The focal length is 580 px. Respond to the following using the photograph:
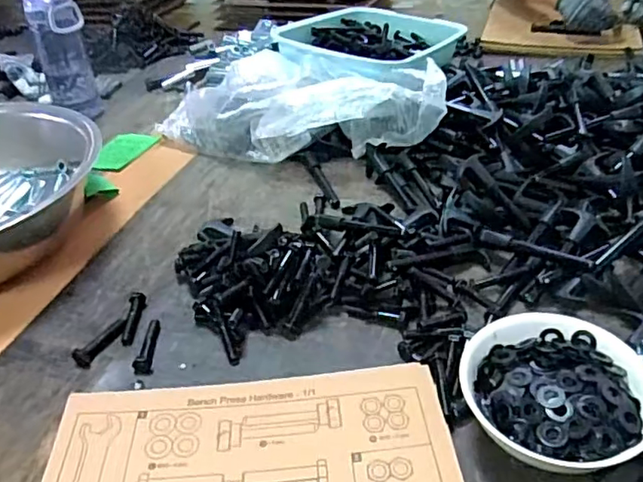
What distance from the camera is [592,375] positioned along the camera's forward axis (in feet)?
1.442

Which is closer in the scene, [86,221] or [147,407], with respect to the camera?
[147,407]

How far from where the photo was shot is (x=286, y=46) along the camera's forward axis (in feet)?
2.984

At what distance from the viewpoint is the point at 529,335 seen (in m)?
0.484

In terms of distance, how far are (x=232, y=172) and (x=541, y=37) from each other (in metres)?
0.763

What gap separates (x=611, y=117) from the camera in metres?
0.759

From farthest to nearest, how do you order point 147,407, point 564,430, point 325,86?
point 325,86, point 147,407, point 564,430

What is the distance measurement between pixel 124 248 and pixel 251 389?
11.74 inches

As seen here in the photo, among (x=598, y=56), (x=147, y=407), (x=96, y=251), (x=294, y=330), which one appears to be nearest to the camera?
(x=147, y=407)

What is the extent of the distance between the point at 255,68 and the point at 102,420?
1.900 ft

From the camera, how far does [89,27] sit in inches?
48.75

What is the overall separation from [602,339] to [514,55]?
865 millimetres

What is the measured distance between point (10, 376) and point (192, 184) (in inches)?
14.51

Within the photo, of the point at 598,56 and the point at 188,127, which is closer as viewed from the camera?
the point at 188,127

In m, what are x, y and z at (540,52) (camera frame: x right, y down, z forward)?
(0.436, -0.375, 1.151)

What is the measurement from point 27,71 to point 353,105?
2.579 ft

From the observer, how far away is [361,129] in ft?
2.751

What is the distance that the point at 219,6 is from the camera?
1.451 meters

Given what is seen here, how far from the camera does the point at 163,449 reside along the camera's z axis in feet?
1.444

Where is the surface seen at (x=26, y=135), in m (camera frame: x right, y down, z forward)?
(-0.392, -0.140, 0.768)

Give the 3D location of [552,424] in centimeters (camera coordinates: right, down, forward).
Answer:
(16.5, 13.1, 41.4)

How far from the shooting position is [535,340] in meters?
0.480

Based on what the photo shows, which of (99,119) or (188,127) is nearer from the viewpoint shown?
(188,127)
